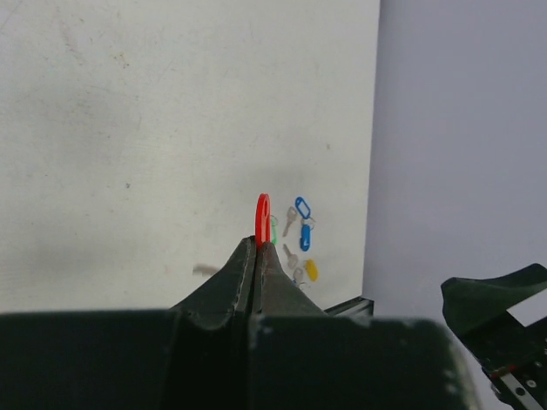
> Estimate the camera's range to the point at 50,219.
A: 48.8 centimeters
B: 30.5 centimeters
B
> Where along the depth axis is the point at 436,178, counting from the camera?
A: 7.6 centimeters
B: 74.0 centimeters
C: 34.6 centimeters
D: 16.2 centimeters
B
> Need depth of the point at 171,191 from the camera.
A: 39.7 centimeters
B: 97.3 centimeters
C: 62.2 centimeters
A
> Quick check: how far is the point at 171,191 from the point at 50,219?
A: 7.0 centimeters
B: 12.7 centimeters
B
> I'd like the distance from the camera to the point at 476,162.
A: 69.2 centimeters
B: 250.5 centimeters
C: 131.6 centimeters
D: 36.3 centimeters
A
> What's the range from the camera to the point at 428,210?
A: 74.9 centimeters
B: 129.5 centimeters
A
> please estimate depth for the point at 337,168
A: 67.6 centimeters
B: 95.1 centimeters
A
